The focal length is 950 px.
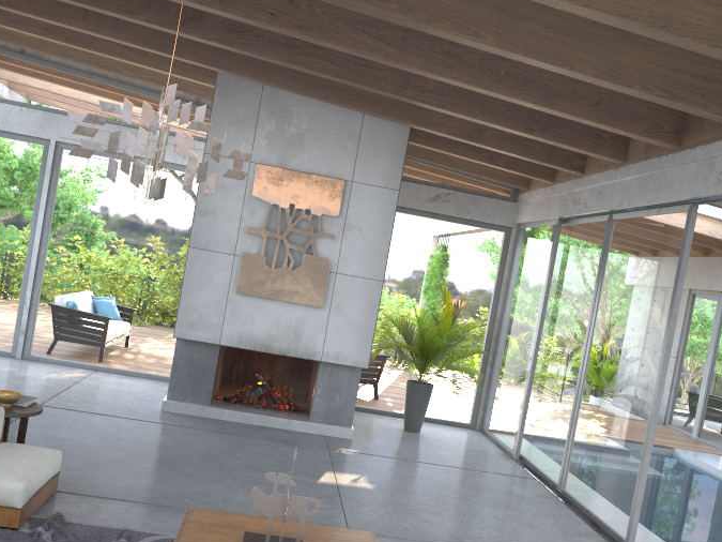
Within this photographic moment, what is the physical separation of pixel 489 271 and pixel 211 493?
6306 mm

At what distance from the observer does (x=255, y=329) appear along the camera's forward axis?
32.6 ft

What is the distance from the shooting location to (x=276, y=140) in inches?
391

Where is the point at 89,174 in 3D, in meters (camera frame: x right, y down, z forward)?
(-3.31, -1.17, 11.89)

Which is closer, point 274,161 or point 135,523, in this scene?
point 135,523

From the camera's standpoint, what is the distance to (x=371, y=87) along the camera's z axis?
26.9 ft

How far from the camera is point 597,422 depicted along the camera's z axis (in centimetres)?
836

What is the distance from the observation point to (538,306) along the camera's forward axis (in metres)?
10.7

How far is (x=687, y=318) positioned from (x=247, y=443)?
1025cm

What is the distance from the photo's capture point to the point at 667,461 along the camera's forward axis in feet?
42.0

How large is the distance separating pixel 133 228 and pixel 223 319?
8.72ft

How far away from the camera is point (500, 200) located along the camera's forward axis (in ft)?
40.2

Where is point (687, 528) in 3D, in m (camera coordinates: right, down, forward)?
(3.06, 2.41, 8.62)

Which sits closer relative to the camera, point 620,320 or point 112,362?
point 620,320

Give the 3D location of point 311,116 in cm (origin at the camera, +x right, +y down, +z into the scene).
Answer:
(-50, -159, 996)

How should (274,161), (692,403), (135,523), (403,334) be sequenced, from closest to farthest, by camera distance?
(135,523) < (274,161) < (403,334) < (692,403)

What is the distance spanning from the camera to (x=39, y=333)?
11861 mm

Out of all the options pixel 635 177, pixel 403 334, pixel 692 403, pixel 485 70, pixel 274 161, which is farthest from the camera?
pixel 692 403

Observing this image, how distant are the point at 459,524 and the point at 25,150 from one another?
7506mm

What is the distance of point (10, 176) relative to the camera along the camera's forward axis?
11817 mm

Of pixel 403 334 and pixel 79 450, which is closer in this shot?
pixel 79 450

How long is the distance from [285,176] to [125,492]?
4.26 m

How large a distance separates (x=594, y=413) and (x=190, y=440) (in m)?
3.67
